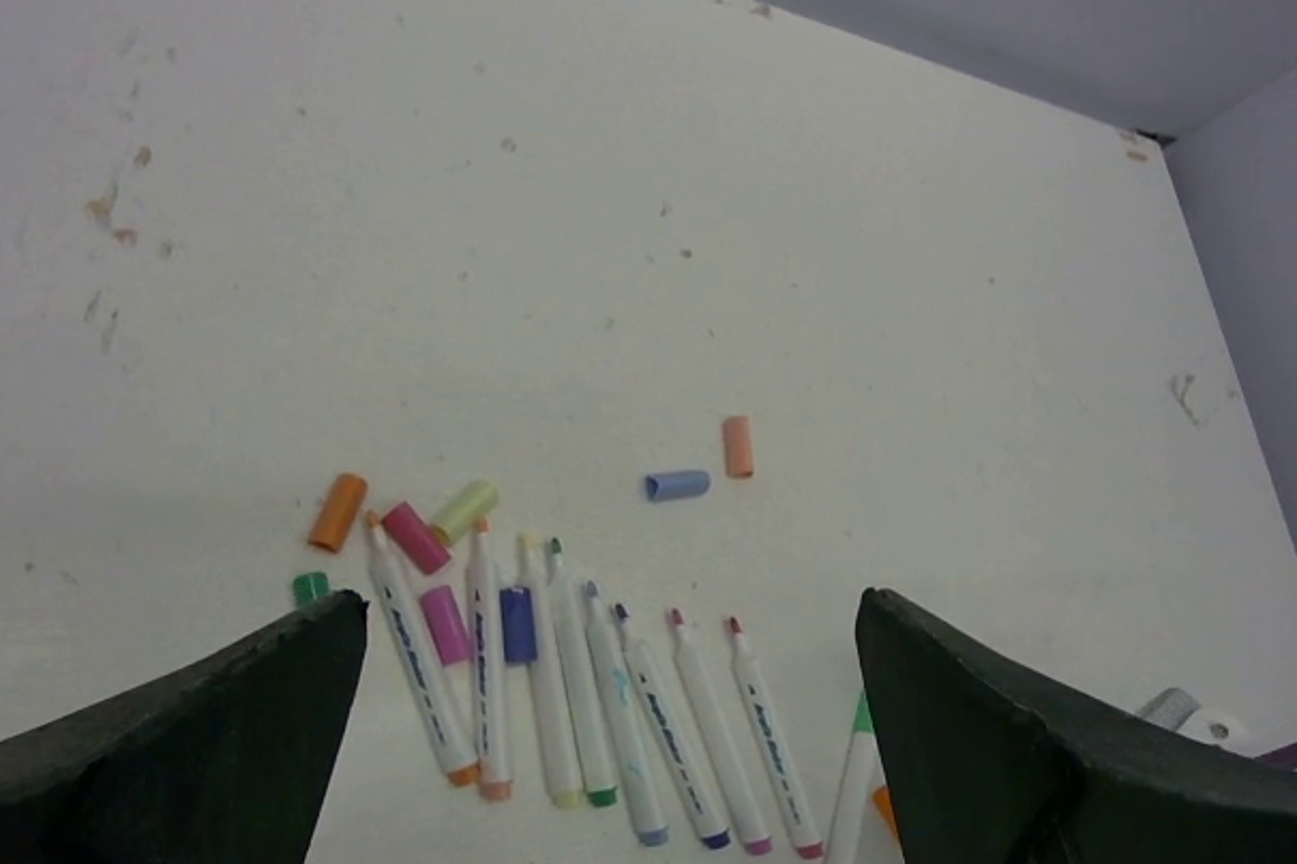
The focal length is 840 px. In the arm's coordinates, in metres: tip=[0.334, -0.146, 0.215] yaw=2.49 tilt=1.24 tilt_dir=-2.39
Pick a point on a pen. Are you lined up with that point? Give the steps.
Pen: pixel (423, 667)
Where the gripper would land if it went straight down: (412, 696)
Offset right in the image ≈ 0.003 m
Offset up in the image ≈ 0.011 m
Image right, in the arm's axes = (cos(yaw), sin(yaw)) = (cos(2.49), sin(2.49)) = (-0.795, 0.606)
Image up, in the arm's axes = (-sin(yaw), cos(yaw)) = (-0.606, -0.795)
Move = offset right × image right + offset up × image up = 0.003 × (-0.795, 0.606) + 0.011 × (-0.606, -0.795) = (-0.009, -0.007) m
Target = tip + move = (0.334, -0.146) + (-0.009, -0.007) = (0.325, -0.153) m
Distance to move = √((-0.009)² + (-0.007)²) = 0.011 m
Lined up (within 0.02 m)? 0.011 < 0.02, so yes
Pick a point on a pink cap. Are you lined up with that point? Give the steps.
Pink cap: pixel (412, 534)
Where the gripper would land if it went straight down: (412, 696)
Offset right in the image ≈ -0.006 m
Offset up in the image ≈ 0.062 m
Image right, in the arm's axes = (cos(yaw), sin(yaw)) = (cos(2.49), sin(2.49)) = (-0.795, 0.606)
Image up, in the arm's axes = (-sin(yaw), cos(yaw)) = (-0.606, -0.795)
Move = offset right × image right + offset up × image up = -0.006 × (-0.795, 0.606) + 0.062 × (-0.606, -0.795) = (-0.033, -0.053) m
Target = tip + move = (0.334, -0.146) + (-0.033, -0.053) = (0.301, -0.199) m
Distance to move = √((-0.033)² + (-0.053)²) = 0.062 m
Lined up (within 0.02 m)? 0.062 ≥ 0.02, so no
